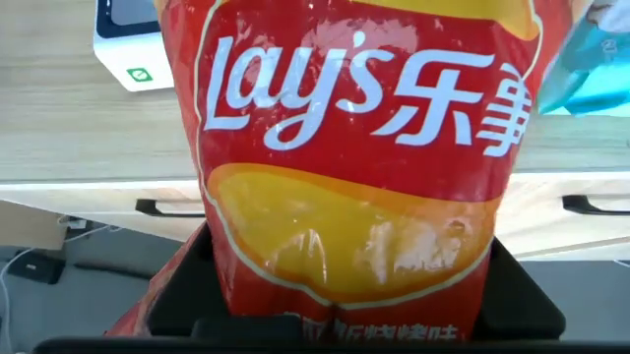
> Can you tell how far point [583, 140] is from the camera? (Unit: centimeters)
22.3 cm
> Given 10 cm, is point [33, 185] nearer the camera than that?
No
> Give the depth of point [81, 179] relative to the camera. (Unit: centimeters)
25.6 cm
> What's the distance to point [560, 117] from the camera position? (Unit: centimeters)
22.5 cm
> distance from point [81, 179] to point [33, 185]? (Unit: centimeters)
4.0 cm
